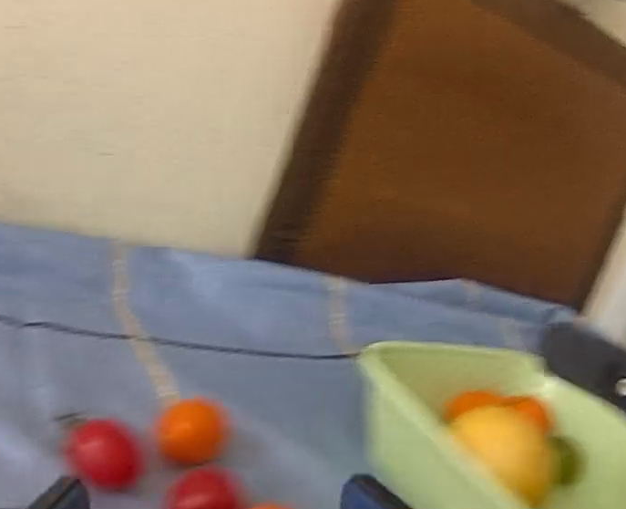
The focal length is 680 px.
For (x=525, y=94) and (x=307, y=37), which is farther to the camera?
(x=525, y=94)

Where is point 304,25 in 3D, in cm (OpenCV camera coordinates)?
(-0.3, -16.2, 46.5)

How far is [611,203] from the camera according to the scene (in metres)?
0.643

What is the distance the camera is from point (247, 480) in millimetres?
299

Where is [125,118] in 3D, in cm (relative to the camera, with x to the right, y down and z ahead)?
(-12.5, -9.5, 44.5)

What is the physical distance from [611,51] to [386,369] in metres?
0.386

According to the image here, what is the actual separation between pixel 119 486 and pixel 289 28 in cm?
33.3

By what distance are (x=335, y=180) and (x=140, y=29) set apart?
0.587 ft

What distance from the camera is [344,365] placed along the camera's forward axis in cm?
46.2

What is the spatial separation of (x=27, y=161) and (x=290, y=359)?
0.222 meters

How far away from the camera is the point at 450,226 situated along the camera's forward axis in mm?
566

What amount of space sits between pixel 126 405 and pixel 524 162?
401 mm

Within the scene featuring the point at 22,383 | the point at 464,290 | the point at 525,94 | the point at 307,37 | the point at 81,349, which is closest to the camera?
the point at 22,383

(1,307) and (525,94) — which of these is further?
(525,94)

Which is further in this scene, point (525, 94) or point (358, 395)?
point (525, 94)

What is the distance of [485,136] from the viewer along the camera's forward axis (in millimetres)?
538

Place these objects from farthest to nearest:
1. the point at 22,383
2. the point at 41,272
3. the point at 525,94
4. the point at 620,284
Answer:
the point at 620,284
the point at 525,94
the point at 41,272
the point at 22,383

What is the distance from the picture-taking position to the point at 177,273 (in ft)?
1.561

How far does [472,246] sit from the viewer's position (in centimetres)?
58.5

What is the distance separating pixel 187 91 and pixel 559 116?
31.8cm

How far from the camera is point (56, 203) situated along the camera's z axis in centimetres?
44.8

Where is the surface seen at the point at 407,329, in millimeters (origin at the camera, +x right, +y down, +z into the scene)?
(73, 57, 519)

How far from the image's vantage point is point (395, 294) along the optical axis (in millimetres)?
529
